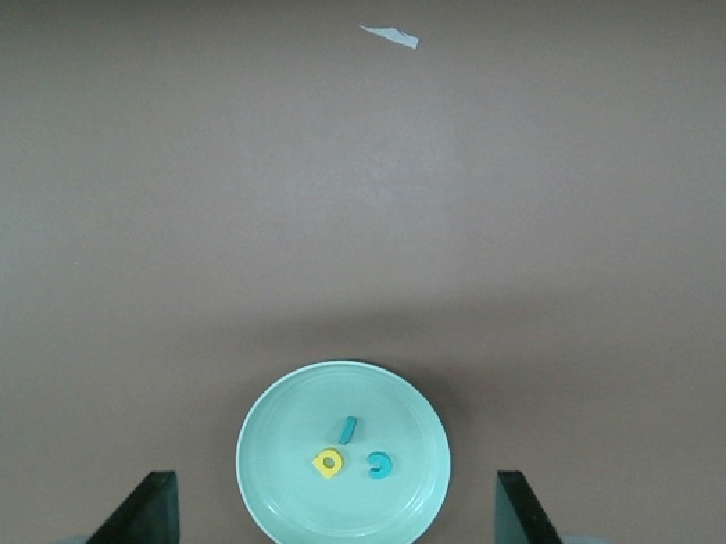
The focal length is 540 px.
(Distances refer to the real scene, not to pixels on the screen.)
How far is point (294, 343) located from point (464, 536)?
0.828ft

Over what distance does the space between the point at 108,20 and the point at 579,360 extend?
53.9 cm

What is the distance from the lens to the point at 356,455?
51.3cm

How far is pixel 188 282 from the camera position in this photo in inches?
20.14

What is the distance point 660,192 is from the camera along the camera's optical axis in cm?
48.9

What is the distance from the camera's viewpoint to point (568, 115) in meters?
0.487

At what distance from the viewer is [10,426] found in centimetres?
52.9

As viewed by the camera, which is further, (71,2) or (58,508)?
(58,508)

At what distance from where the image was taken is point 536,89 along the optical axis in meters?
0.486

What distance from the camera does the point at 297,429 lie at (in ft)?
1.682

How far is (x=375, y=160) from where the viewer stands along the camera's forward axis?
1.629ft

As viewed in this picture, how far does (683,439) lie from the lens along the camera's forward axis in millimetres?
504

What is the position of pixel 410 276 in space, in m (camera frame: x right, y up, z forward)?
(0.044, -0.005, 0.503)

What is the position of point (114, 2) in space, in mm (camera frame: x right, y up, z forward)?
(-227, 247, 495)

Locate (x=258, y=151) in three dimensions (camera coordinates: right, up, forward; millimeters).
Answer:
(-96, 111, 500)

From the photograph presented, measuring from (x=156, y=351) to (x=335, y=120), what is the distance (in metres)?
0.278

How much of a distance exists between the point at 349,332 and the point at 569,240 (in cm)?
22.3

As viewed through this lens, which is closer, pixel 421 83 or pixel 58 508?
pixel 421 83

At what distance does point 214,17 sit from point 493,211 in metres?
0.311

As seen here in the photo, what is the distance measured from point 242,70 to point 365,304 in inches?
9.60
